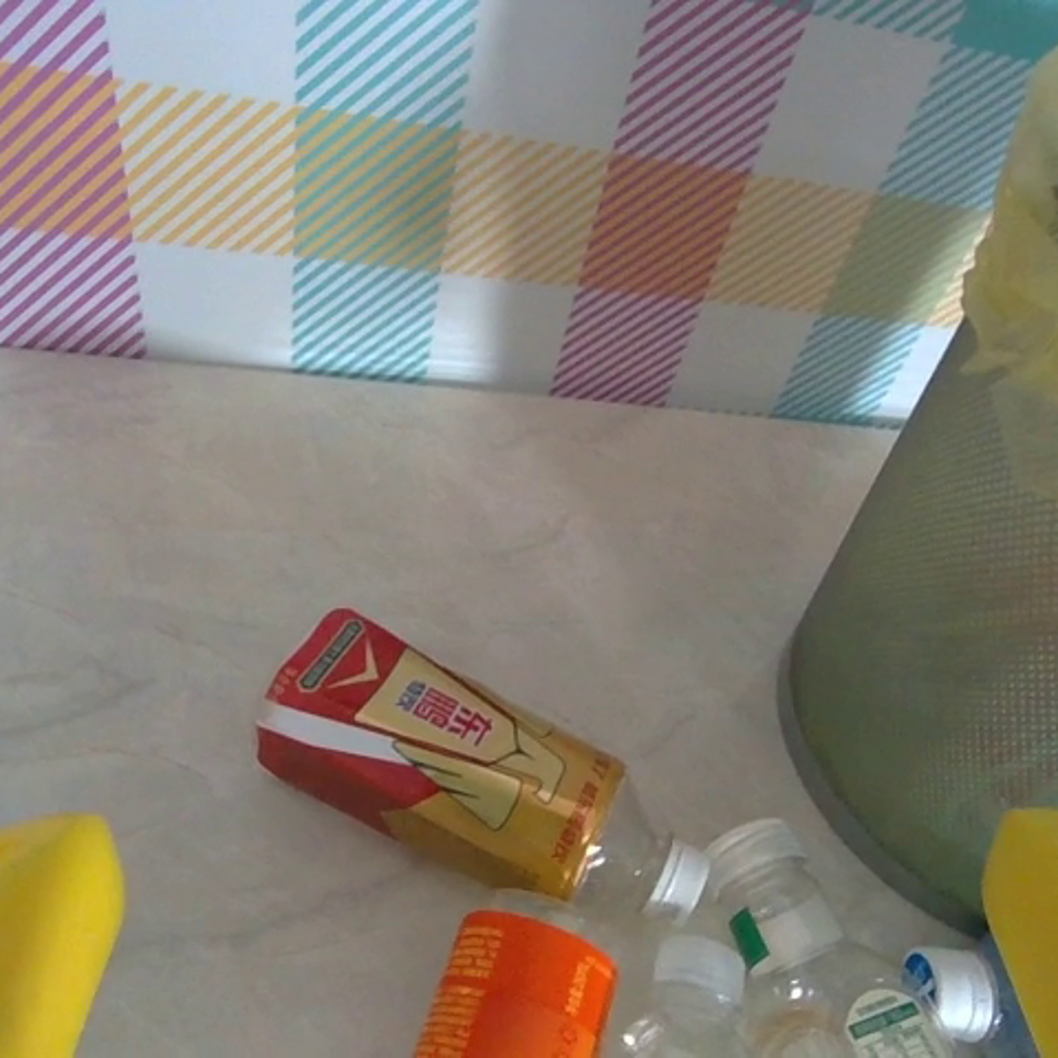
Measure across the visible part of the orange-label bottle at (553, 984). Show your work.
True span ≈ 5.8 cm
Edge pixels: (441, 984), (616, 984)
Apparent span = 616 - 441 = 175 px
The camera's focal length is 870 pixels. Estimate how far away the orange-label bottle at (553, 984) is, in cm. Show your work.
Depth = focal length * true span / apparent span = 870 * 5.8 / 175 = 28.8 cm
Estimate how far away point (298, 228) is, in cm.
49.6
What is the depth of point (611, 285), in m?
0.555
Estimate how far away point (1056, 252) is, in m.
0.247
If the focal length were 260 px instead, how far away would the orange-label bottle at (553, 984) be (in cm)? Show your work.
Depth = focal length * true span / apparent span = 260 * 5.8 / 175 = 8.6 cm
